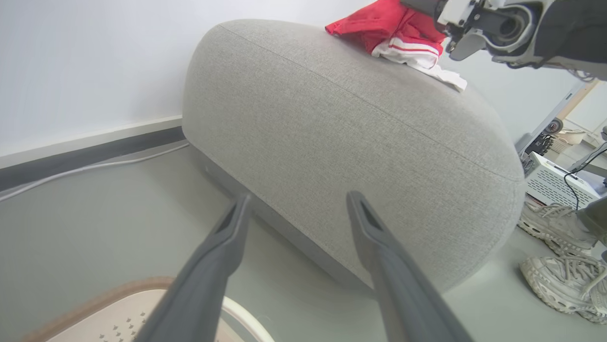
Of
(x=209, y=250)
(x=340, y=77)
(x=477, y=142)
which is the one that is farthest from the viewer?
(x=340, y=77)

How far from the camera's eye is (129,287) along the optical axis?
0.211 meters

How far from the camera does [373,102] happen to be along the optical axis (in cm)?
29.8

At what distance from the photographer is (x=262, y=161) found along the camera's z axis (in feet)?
1.227

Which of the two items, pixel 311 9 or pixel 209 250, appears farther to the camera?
pixel 311 9

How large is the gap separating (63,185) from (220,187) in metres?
0.289

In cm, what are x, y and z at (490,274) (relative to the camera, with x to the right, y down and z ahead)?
(49.6, 27.4, 60.1)

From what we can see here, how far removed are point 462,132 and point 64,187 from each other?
2.119ft

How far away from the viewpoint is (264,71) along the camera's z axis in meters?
0.343

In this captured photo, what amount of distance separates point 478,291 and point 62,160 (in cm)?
95.5

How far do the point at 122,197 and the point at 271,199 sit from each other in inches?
11.99

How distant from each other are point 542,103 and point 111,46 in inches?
66.70

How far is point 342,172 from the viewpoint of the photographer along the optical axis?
309 mm

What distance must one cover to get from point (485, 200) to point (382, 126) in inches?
5.52

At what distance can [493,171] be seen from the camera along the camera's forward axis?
257mm

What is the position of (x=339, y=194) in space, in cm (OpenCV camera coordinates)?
(4.9, 3.1, 31.8)

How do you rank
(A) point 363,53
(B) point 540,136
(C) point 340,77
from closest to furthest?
(C) point 340,77
(A) point 363,53
(B) point 540,136

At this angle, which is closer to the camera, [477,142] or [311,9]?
[477,142]

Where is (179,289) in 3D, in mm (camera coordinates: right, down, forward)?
(-34, 32, 63)

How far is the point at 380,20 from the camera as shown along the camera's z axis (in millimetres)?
352

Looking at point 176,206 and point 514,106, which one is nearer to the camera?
point 176,206

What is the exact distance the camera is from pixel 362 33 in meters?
0.386

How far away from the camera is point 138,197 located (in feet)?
1.532
